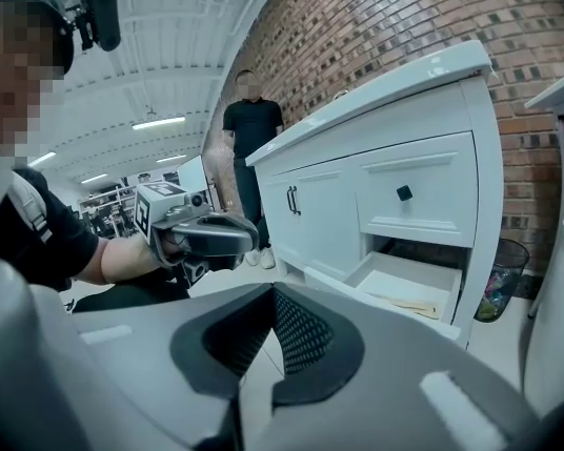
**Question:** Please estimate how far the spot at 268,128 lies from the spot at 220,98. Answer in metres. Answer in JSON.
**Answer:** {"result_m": 2.507}

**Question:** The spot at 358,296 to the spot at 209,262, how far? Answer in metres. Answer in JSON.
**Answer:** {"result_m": 0.240}

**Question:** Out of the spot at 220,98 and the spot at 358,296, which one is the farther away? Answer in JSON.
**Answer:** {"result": "spot at 220,98"}

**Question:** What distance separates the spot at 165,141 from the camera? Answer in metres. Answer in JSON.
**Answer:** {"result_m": 3.673}

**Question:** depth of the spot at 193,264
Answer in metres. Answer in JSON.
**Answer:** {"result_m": 0.207}

